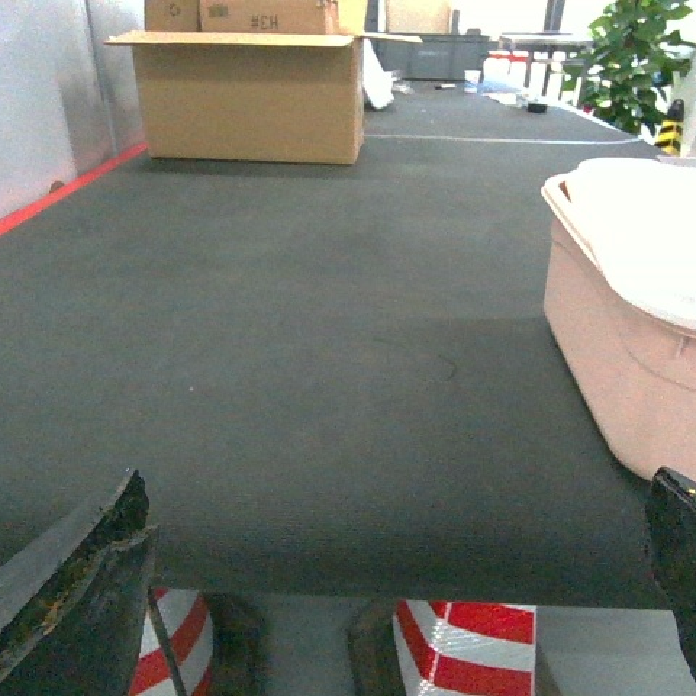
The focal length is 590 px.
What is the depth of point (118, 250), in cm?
81.8
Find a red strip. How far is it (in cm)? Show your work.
Pixel: (502, 622)
Opposite edges: (431, 606), (532, 628)
Apparent size = √((532 - 431)² + (628 - 606)²) = 103 px
Actual size ≈ 15.7 cm
Depth = focal length × actual size / apparent size = 590 × 15.7 / 103 = 89.9 cm
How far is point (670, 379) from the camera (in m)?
0.356
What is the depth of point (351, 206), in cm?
101.0
